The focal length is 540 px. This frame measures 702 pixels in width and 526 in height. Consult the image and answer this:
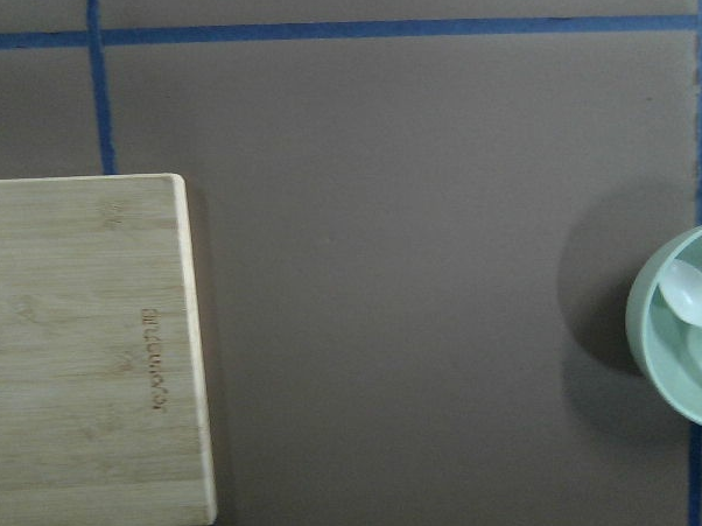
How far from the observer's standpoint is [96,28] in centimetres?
34.6

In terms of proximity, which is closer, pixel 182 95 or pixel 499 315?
pixel 182 95

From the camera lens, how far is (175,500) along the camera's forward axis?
0.366 meters

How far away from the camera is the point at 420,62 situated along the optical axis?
0.357m

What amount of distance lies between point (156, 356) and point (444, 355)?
0.637 feet

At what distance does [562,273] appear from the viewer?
1.236 feet

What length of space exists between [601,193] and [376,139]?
0.520ft

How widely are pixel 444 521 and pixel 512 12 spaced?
355 mm

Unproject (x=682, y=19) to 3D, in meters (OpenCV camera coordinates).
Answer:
(0.222, -0.163, 0.364)

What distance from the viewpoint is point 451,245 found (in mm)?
371

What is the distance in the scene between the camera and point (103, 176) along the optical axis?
0.341m

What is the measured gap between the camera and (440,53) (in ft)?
1.173

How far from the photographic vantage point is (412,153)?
0.363m

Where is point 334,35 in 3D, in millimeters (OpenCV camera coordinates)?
(-11, -147, 353)

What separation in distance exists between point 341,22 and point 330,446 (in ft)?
0.937

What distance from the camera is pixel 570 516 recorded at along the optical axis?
39.4 centimetres

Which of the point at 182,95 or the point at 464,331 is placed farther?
the point at 464,331

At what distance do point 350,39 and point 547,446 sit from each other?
313 mm

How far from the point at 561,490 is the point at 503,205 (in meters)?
0.211

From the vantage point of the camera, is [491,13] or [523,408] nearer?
[491,13]

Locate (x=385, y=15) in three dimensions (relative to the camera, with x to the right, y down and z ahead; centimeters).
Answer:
(2.2, -16.0, 35.3)
